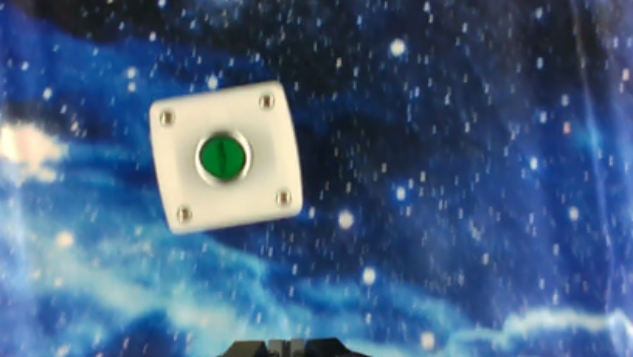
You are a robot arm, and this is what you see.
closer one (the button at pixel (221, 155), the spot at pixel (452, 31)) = button at pixel (221, 155)
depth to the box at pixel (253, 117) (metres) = 0.37
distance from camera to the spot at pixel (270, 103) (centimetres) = 37
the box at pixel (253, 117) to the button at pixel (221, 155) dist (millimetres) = 28
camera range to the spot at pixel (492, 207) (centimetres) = 45
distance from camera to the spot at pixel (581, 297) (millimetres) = 451
